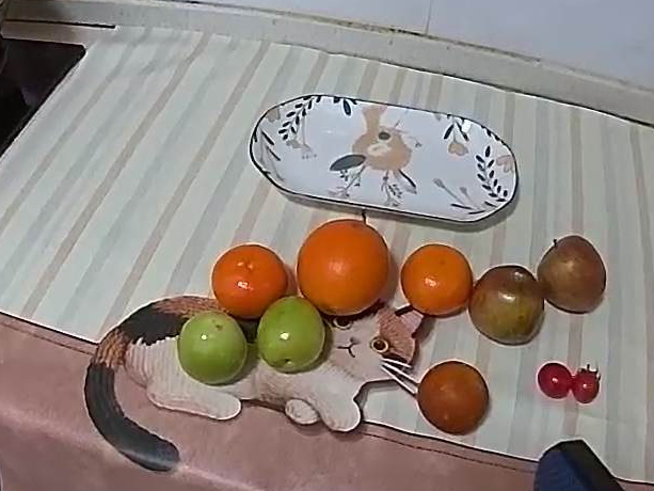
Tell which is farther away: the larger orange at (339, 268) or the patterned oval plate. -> The patterned oval plate.
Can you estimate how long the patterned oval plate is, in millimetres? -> About 282 mm.
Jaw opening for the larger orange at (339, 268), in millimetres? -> About 79 mm.
